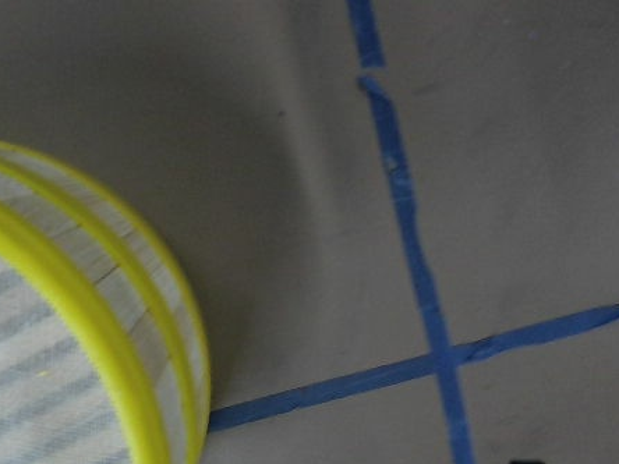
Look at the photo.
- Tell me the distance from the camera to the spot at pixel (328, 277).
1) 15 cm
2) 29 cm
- 2)
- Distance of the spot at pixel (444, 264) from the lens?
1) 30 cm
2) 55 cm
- 1)
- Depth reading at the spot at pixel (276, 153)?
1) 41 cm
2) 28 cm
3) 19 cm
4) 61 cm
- 2)
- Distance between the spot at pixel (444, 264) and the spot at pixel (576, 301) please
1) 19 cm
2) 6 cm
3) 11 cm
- 2)
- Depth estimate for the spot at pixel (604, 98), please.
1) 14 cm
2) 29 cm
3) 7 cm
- 2)
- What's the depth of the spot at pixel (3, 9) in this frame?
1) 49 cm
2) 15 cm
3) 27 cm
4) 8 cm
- 3)
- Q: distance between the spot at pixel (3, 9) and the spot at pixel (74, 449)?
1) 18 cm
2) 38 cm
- 1)
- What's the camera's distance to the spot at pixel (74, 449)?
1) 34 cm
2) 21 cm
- 2)
